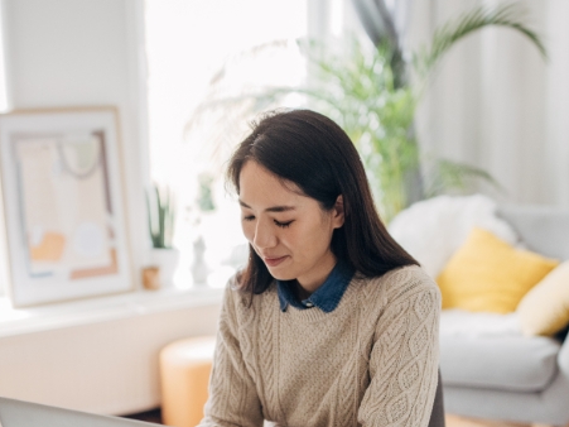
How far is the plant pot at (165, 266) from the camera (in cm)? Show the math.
Endpoints: (165, 247), (165, 287)
True size: about 16.6 cm
Apparent size = 287 - 247 = 40 px
Focal length: about 950 px
Depth = focal length * true size / apparent size = 950 * 16.6 / 40 = 394.3 cm
